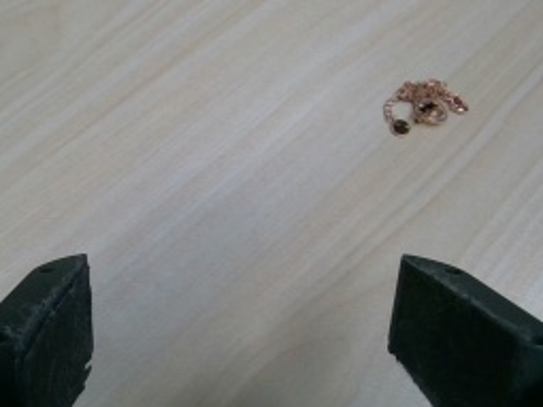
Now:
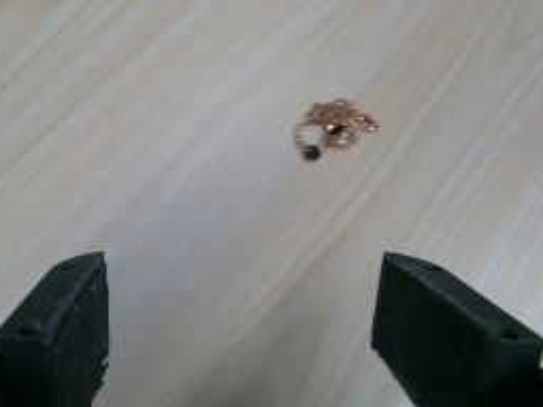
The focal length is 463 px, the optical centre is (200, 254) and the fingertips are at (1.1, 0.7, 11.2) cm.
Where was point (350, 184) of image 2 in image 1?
[437, 160]
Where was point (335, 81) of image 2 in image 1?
[427, 63]
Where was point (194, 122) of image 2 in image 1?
[287, 89]
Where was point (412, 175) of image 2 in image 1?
[499, 158]
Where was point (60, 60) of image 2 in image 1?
[161, 20]
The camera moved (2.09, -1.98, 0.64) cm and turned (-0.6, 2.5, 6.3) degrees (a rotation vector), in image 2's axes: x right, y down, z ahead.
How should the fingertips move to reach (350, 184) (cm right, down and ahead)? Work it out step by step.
Match in image 1: (437, 160)
Lens distortion: small
With the camera's turn undone = (437, 160) rotated by (0.6, -2.5, -6.3) degrees = (401, 133)
Shift in x = 401 - 350 = 51 px
Pixels from centre = 401 - 200 = 201 px
Depth = (focal length · move right - pixels from centre · move ahead) / shift = (463 · 2.09 - 201 · 0.64) / 51 = (967.67 - 128.64) / 51 = 839.03 / 51 = 16.5 cm
Right of the camera = (x - centre x) · depth / focal length = (350 - 200) · 16.5 / 463 = 5.3 cm
Down from the camera = (y - centre y) · depth / focal length = (184 - 254) · 16.5 / 463 = -2.5 cm
From the fingertips = (right, down, depth) - fingertips = (5.3, -2.5, 16.5) - (1.1, 0.7, 11.2) = (4.2, -3.2, 5.3) cm
Between the fingers? no
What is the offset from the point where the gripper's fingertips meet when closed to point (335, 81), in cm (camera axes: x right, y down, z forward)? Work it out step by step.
Match in image 1: (427, 63)
Lens distortion: small
With the camera's turn undone = (427, 63) rotated by (0.6, -2.5, -6.3) degrees = (381, 39)
Shift in x = 381 - 335 = 46 px
Pixels from centre = 381 - 200 = 181 px
Depth = (focal length · move right - pixels from centre · move ahead) / shift = (463 · 2.09 - 181 · 0.64) / 46 = (967.67 - 115.84) / 46 = 851.83 / 46 = 18.5 cm
Right of the camera = (x - centre x) · depth / focal length = (335 - 200) · 18.5 / 463 = 5.4 cm
Down from the camera = (y - centre y) · depth / focal length = (81 - 254) · 18.5 / 463 = -6.9 cm
From the fingertips = (right, down, depth) - fingertips = (5.4, -6.9, 18.5) - (1.1, 0.7, 11.2) = (4.3, -7.6, 7.3) cm
Between the fingers? no
